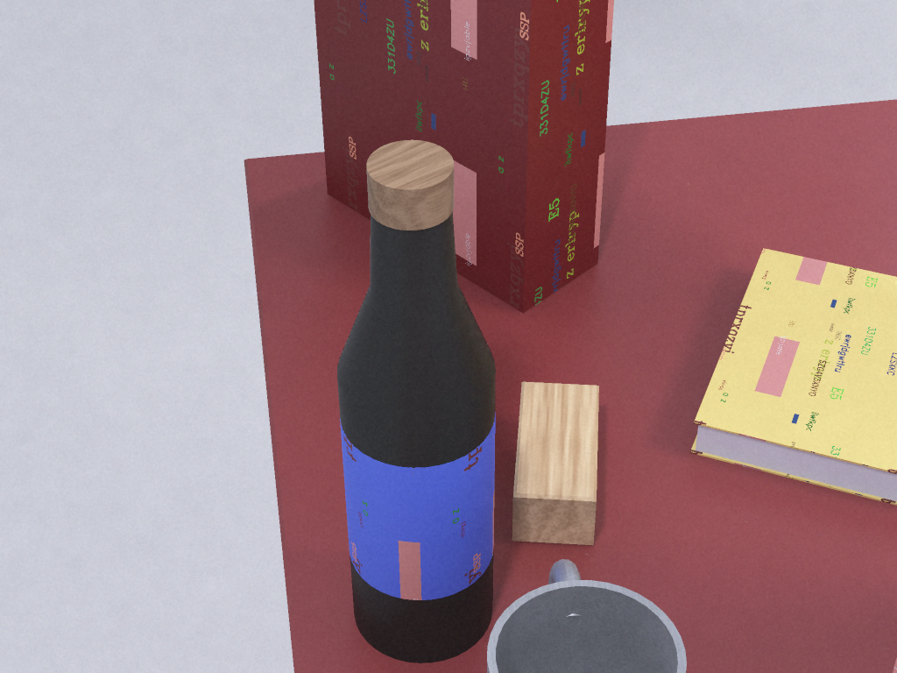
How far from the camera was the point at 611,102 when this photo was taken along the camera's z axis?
2472 millimetres

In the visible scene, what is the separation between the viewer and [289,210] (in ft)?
3.081

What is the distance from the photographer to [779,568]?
28.80 inches

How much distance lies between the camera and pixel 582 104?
817 mm

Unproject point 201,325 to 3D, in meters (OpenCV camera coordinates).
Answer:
(-0.310, -0.014, 2.086)

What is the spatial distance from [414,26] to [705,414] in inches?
9.35

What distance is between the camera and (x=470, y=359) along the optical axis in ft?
1.990

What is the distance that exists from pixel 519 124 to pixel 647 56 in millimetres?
1827

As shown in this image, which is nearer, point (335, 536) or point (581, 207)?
point (335, 536)

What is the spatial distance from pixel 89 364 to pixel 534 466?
1.378m

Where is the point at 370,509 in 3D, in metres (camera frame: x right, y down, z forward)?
(-0.030, 0.067, 0.643)

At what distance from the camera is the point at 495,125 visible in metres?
0.809

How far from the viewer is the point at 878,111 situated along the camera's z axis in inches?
39.82

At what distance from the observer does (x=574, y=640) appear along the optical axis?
0.614 metres

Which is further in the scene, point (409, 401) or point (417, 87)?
point (417, 87)

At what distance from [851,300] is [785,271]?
3.8 centimetres

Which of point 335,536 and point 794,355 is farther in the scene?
point 794,355
